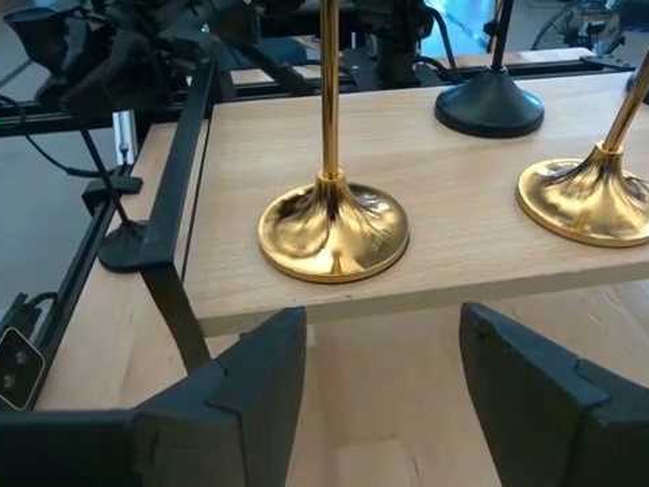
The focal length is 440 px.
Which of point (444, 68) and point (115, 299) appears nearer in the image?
point (115, 299)

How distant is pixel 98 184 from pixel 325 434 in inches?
15.00

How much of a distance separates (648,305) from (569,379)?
0.358 meters

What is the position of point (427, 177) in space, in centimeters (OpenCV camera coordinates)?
(5.6, -3.5, 23.5)

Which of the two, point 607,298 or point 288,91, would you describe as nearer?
point 607,298

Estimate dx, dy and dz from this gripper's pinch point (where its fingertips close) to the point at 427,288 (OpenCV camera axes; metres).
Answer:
(0.026, -0.001, 0.068)

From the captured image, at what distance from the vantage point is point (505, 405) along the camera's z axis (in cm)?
8.1

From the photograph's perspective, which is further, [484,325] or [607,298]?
[607,298]

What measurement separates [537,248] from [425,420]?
15.5cm

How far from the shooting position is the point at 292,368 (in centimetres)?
8.4

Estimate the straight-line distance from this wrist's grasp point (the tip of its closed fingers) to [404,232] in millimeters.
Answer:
91

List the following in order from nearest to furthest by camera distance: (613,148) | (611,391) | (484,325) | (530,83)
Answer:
(611,391) < (484,325) < (613,148) < (530,83)

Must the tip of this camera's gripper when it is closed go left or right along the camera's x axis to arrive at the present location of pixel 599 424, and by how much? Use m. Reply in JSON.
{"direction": "right", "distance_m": 0.020}

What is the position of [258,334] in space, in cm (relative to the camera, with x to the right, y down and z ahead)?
(-1.2, 1.8, 8.5)

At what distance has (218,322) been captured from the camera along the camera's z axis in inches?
6.77

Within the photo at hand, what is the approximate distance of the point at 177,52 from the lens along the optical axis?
13.19 inches

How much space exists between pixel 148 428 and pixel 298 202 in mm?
170

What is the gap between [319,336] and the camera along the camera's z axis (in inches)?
13.67

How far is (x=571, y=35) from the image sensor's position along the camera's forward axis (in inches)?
103.82

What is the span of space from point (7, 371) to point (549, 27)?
3213 millimetres

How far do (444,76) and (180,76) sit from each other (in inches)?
17.43

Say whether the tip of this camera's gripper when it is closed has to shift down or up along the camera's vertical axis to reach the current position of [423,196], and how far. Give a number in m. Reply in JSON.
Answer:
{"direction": "up", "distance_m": 0.043}

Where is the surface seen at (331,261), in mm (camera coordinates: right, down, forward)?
(3, 8, 180)

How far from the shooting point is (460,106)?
274mm

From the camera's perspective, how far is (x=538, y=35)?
2685 mm

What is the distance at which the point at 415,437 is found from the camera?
27.9 centimetres

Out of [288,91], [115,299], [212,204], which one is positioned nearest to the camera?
[212,204]
